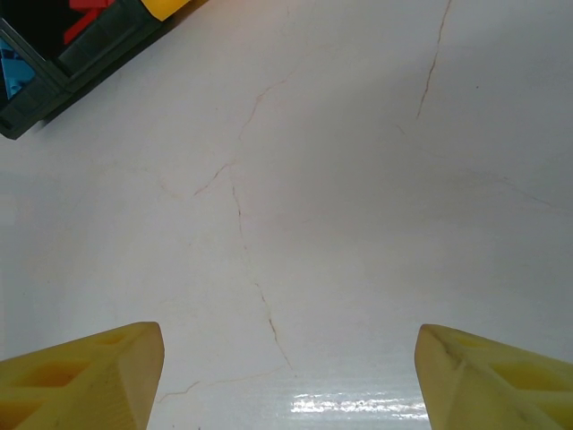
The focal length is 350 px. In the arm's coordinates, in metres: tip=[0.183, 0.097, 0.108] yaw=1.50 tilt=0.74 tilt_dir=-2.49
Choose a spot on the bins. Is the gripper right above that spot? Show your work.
Bins: pixel (107, 45)
Where the gripper would land: (391, 292)
Error right in the picture ≈ -0.202 m
Error up in the picture ≈ 0.173 m
Picture right, in the arm's axes = (cos(yaw), sin(yaw)) = (cos(1.50), sin(1.50)) = (0.071, 0.997)
Picture up, in the arm's axes = (-sin(yaw), cos(yaw)) = (-0.997, 0.071)
Move = error right × picture right + error up × picture up = -0.202 × (0.071, 0.997) + 0.173 × (-0.997, 0.071) = (-0.187, -0.189) m
New position = tip + move = (0.183, 0.097) + (-0.187, -0.189) = (-0.004, -0.092) m
Distance to move = √((-0.187)² + (-0.189)²) = 0.266 m
Lined up (within 0.02 m)? 0.266 ≥ 0.02, so no
